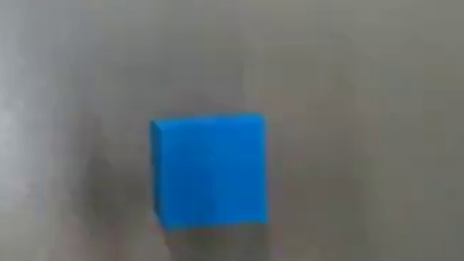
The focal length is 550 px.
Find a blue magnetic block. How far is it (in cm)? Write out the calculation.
Location: (209, 158)
Opposite edges: (154, 175), (265, 168)
Size in the image = sqrt((265 - 154)^2 + (175 - 168)^2) = 111 px
Physical size: about 3.7 cm
Depth = focal length * physical size / size in the image = 550 * 3.7 / 111 = 18.3 cm
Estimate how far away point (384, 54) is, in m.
0.211
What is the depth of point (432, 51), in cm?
21.2
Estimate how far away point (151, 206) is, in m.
0.212
